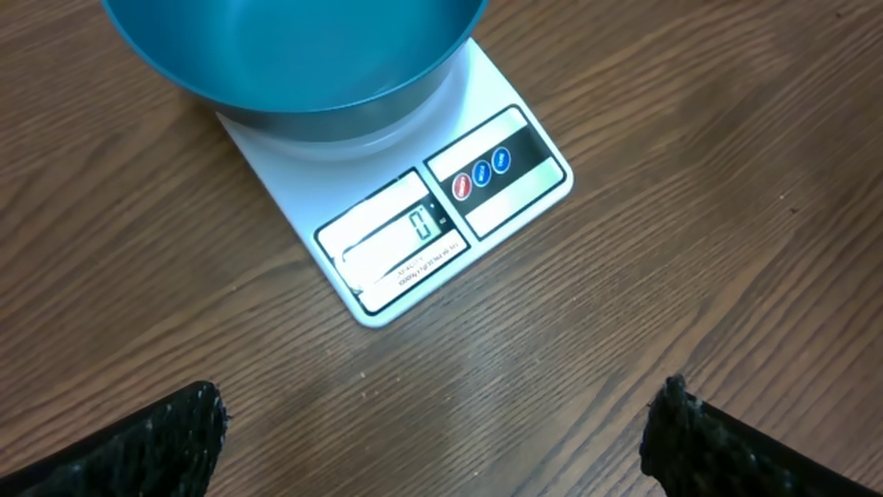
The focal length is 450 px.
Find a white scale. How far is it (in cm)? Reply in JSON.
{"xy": [403, 199], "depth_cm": 24.8}
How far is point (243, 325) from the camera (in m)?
0.247
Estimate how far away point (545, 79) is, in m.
0.296
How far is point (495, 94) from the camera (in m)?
0.266
